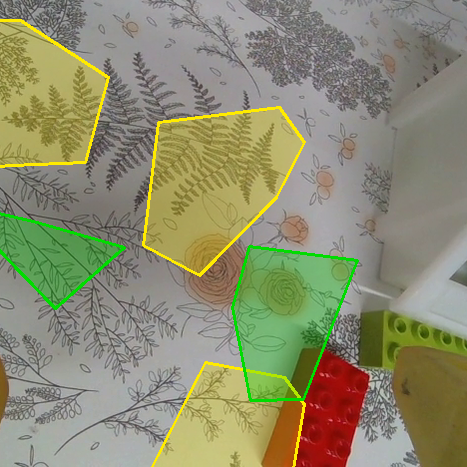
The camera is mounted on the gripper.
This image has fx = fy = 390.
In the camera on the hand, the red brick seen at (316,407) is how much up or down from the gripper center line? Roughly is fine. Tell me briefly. Approximately 89mm down.
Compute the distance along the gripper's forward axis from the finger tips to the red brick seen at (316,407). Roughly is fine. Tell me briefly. I'd say 62mm.
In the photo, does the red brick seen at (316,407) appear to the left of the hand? No
